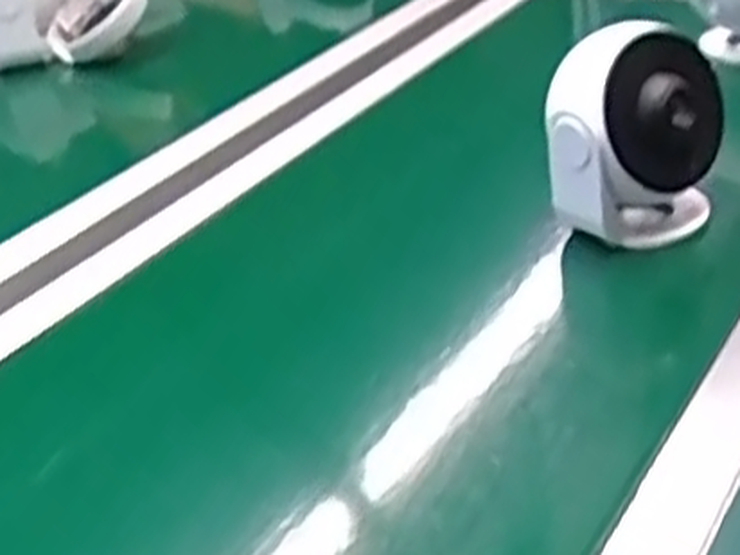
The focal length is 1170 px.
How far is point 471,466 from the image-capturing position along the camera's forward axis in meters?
0.587

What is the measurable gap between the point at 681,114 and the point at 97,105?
2.364 ft

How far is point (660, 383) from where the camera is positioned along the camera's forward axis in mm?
769

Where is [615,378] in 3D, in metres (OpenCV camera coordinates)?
(0.156, 0.064, 0.737)

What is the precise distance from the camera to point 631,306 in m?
0.785

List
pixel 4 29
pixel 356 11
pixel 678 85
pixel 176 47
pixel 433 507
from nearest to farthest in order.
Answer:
pixel 433 507 → pixel 678 85 → pixel 4 29 → pixel 356 11 → pixel 176 47

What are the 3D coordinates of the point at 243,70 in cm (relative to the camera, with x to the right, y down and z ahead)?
(-17.3, -28.3, 162.5)

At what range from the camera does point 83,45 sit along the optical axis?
1202 millimetres

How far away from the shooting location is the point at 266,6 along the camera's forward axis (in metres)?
1.577

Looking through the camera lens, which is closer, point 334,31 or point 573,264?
point 573,264

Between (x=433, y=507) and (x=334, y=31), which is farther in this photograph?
(x=334, y=31)

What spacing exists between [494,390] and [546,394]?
36 millimetres

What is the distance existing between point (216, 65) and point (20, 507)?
64.0 centimetres

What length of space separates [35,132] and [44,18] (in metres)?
0.125

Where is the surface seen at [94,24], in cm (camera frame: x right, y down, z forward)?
(-28.1, -25.9, 122.5)

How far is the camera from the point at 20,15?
1185 mm

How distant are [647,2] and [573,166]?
0.551 m

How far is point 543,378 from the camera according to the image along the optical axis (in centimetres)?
64.5

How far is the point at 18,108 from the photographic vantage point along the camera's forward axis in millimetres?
1262

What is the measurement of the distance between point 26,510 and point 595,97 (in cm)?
86.5

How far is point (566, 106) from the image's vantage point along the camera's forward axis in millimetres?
733

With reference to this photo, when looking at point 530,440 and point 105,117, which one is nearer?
point 530,440

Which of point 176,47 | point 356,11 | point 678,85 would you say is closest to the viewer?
point 678,85
